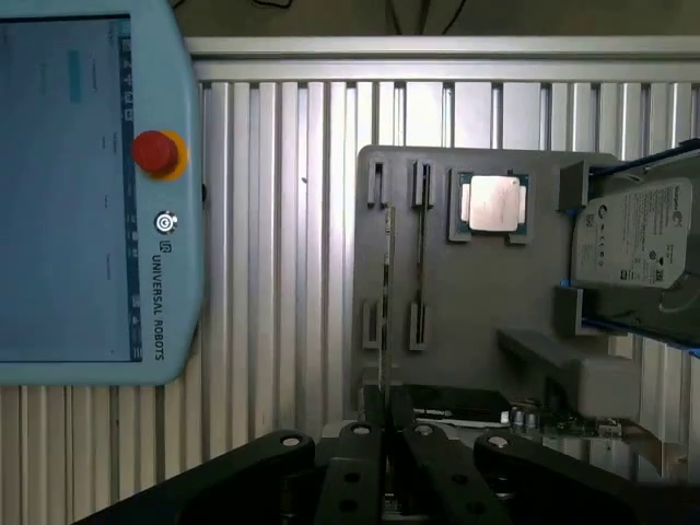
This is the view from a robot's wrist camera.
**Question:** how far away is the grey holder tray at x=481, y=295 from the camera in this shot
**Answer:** 34.6 cm

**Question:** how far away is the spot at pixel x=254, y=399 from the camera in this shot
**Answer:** 36.2 cm

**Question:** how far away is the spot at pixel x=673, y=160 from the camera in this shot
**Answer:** 23.6 cm

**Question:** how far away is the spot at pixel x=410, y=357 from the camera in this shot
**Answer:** 34.8 cm

